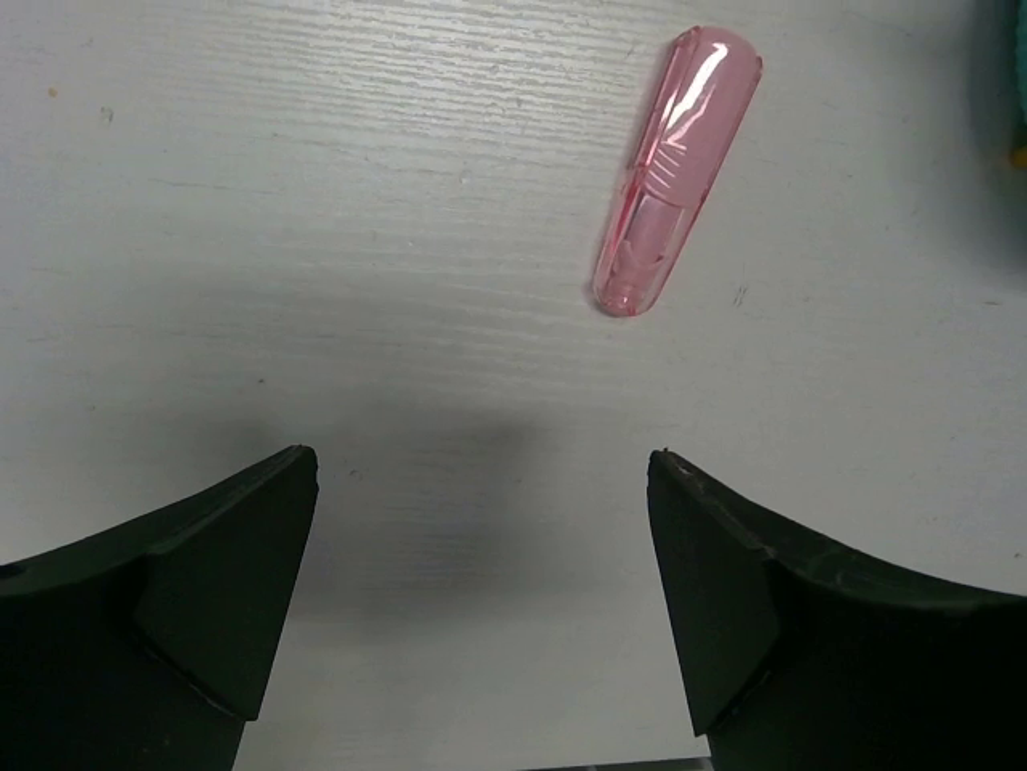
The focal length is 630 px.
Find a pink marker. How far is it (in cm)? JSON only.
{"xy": [714, 68], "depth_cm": 18.0}
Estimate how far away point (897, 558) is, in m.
0.261
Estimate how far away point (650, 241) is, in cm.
19.2
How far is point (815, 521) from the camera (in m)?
0.248
